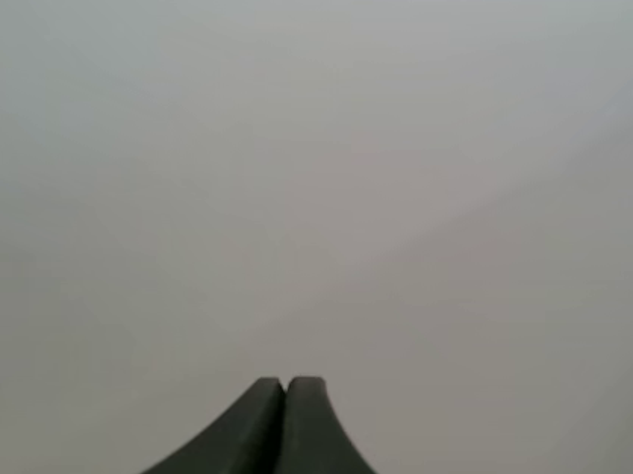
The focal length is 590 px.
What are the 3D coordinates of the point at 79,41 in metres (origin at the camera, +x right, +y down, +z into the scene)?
(-0.112, -0.092, 0.285)

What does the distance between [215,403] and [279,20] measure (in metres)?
0.214

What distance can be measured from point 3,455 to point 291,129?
239 mm

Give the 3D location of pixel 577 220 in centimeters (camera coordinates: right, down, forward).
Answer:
(15.9, -1.0, 34.6)

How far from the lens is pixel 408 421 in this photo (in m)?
0.365

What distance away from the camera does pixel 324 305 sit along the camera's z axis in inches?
13.27

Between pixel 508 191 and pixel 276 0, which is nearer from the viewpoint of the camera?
pixel 276 0

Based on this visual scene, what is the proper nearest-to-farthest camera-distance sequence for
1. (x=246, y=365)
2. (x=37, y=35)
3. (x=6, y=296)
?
(x=37, y=35) < (x=6, y=296) < (x=246, y=365)

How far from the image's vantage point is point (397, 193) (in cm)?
32.8

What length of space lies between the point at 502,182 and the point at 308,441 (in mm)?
280

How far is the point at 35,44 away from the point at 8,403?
188 millimetres

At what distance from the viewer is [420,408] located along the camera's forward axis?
0.364 m

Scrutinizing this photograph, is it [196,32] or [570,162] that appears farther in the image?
[570,162]

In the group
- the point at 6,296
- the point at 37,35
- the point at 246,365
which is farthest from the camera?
the point at 246,365

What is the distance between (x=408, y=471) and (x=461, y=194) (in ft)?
0.601

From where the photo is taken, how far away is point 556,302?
1.169 ft

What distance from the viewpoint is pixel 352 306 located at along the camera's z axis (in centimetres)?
34.0

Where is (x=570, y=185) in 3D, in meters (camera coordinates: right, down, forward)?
(0.152, -0.031, 0.341)

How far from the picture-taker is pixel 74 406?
330mm

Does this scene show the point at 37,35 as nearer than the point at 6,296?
Yes

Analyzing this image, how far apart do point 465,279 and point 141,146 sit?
0.641ft

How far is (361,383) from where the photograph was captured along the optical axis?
1.159ft

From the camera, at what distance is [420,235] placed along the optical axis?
1.101ft
